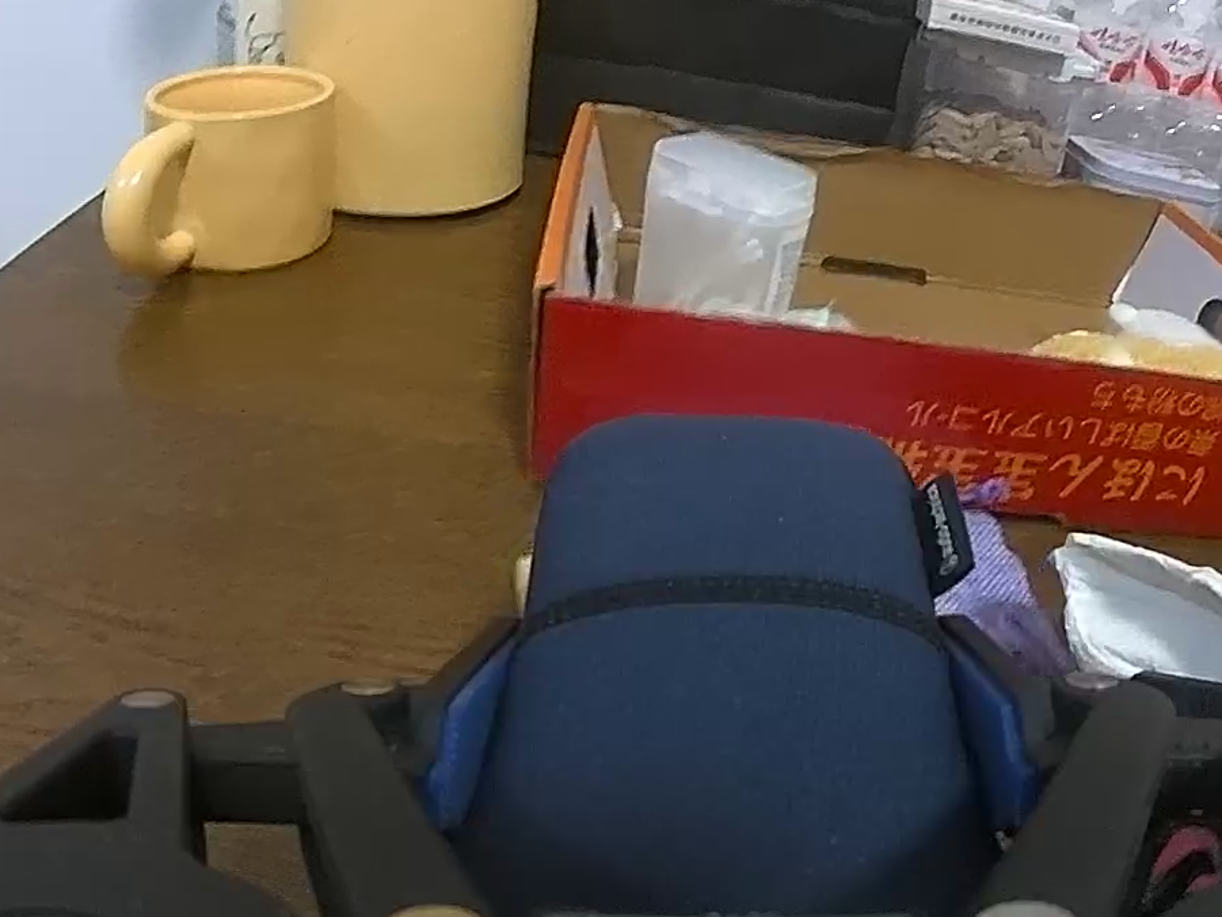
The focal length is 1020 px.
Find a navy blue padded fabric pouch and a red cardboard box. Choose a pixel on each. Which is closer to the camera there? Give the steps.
Navy blue padded fabric pouch: at (728, 715), depth ≈ 10.6 cm
Red cardboard box: at (955, 262), depth ≈ 54.3 cm
Depths: 10.6 < 54.3
Closer: navy blue padded fabric pouch
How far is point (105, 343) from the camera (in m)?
0.358
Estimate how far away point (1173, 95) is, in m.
0.695
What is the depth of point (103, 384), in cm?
33.4
